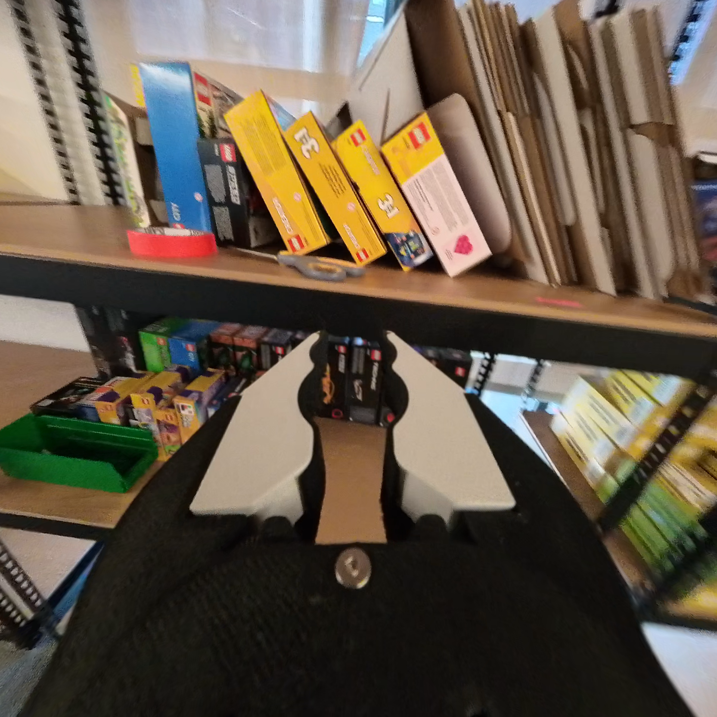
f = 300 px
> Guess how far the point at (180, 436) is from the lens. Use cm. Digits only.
69
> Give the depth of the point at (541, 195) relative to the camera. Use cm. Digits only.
38
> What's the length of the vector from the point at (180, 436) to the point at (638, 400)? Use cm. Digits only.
105
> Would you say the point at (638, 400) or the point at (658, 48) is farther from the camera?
point at (638, 400)
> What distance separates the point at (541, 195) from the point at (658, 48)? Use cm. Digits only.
14
